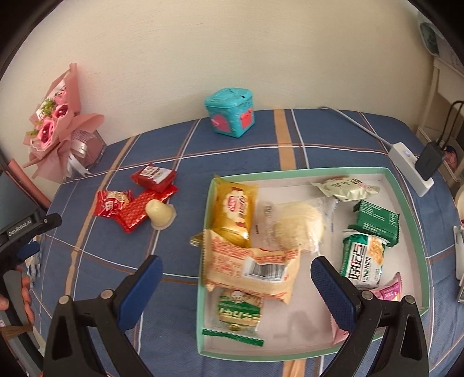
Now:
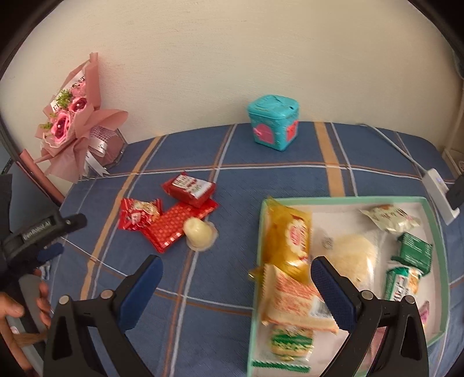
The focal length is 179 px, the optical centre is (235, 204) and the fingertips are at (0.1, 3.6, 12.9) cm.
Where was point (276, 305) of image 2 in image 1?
[212, 266]
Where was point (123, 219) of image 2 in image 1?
[98, 208]
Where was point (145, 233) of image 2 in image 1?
[116, 218]
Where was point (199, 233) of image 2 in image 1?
[158, 212]
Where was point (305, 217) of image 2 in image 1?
[246, 189]
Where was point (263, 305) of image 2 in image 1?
[205, 269]
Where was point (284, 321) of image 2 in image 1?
[219, 281]
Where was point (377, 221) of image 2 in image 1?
[326, 190]
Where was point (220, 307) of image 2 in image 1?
[177, 279]
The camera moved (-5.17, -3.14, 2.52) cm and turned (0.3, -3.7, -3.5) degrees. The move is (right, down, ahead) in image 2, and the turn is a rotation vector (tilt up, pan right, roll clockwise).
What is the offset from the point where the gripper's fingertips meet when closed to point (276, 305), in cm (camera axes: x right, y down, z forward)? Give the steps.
Match in image 1: (212, 266)
Lens distortion: too large to triangulate
Depth ≈ 14.0 cm
Right of the camera ≈ 3.8 cm
Down from the camera ≈ 9.2 cm
From the fingertips = (right, down, depth) - fingertips = (3.8, 9.2, 14.0) - (0.1, 3.6, 12.9) = (3.7, 5.6, 1.1) cm
If I closed now, would that point be between the fingertips? no
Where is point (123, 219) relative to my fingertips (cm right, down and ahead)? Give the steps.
Match in image 1: (98, 208)
Lens distortion: too large to triangulate
Depth ≈ 25.1 cm
Right of the camera ≈ -18.3 cm
Down from the camera ≈ 2.6 cm
From the fingertips = (right, down, depth) - fingertips = (-18.3, 2.6, 25.1) - (0.1, 3.6, 12.9) = (-18.4, -1.0, 12.2) cm
If I closed now, would that point be between the fingertips? no
